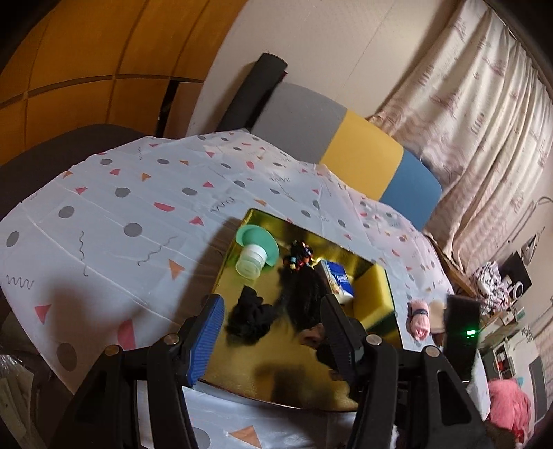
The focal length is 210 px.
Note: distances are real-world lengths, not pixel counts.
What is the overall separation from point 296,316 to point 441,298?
0.672 meters

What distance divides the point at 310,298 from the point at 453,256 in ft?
4.897

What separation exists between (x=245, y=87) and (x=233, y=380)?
4.092ft

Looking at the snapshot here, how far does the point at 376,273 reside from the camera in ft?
1.060

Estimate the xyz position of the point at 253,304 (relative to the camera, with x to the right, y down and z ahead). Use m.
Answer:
(-0.020, 0.069, 0.225)

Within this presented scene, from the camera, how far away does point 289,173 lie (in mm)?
642

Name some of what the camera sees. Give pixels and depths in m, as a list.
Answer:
- gold tray [238, 366]: 0.195 m

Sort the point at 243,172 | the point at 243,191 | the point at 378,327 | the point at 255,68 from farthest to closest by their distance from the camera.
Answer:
the point at 255,68, the point at 243,172, the point at 243,191, the point at 378,327

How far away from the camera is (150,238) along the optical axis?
27.1cm

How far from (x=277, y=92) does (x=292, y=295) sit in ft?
3.311

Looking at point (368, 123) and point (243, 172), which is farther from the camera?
point (368, 123)

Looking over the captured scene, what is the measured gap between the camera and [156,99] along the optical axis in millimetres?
754

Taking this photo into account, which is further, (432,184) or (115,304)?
(432,184)

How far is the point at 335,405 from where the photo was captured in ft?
0.637

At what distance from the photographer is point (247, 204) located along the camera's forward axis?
0.433 meters

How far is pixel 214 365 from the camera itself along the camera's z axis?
186 millimetres

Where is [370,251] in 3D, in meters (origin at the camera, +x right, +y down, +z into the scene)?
(0.276, 0.028, 0.547)

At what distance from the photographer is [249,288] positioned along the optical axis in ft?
0.793
